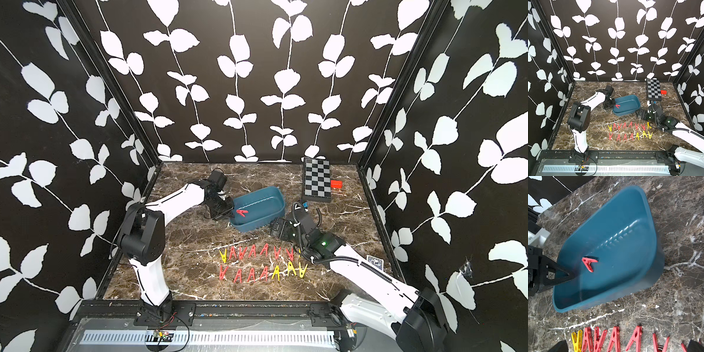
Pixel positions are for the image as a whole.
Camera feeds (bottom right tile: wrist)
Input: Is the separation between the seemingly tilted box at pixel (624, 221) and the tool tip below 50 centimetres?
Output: Yes.
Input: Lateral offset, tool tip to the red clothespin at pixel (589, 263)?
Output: Left 10.0 centimetres.
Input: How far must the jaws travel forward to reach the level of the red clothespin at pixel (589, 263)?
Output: About 23.3 centimetres.
